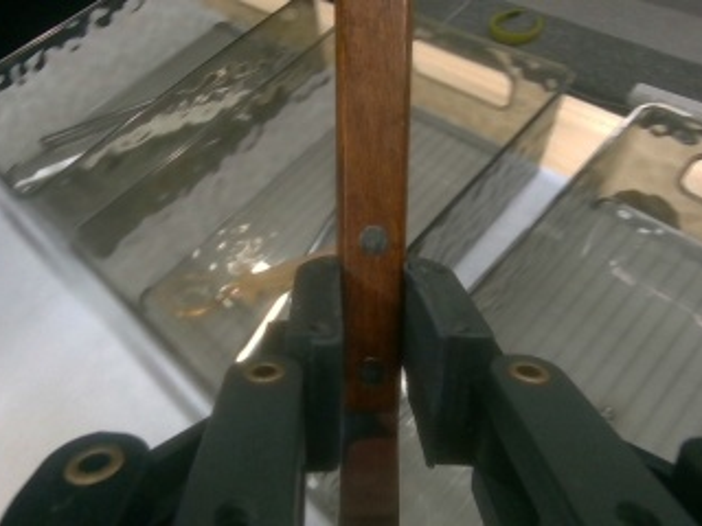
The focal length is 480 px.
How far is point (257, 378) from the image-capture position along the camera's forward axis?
67mm

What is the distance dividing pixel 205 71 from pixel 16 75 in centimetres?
17.2

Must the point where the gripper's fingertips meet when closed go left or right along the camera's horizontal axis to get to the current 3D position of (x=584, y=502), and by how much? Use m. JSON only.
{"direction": "right", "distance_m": 0.019}

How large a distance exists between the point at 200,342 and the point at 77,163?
5.36 inches

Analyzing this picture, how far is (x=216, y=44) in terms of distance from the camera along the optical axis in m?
0.461

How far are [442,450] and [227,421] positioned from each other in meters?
0.035

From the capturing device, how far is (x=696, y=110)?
124.1 centimetres

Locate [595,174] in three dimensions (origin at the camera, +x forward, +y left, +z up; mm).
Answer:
(270, -135, 49)

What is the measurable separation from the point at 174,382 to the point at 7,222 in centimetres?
21.5

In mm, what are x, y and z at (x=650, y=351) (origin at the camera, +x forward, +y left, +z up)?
(266, -163, -48)

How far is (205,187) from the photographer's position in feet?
1.018

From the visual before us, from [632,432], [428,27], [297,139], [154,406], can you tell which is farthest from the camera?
[297,139]

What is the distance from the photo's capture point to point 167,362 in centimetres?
29.1

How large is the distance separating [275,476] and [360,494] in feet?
0.163

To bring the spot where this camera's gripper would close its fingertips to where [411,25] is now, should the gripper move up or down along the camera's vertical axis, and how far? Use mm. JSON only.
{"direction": "up", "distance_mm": 47}

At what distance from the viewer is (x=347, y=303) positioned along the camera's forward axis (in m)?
0.087

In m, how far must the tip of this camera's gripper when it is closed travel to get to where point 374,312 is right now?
0.025

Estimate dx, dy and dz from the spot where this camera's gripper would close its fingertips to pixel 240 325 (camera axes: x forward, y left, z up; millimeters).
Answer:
(184, 73, -33)

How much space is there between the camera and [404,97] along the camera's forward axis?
0.270ft

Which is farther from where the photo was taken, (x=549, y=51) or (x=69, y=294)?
(x=549, y=51)

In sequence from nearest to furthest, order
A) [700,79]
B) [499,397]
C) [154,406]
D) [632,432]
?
[499,397], [632,432], [154,406], [700,79]

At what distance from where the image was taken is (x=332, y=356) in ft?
0.225

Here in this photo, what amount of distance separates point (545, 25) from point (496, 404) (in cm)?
170.6

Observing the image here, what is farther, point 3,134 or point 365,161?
point 3,134

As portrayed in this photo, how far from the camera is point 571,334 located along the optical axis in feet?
0.902

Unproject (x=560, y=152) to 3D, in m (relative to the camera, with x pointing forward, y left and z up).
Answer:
(0.346, -0.148, 0.079)

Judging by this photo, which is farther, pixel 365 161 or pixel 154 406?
pixel 154 406
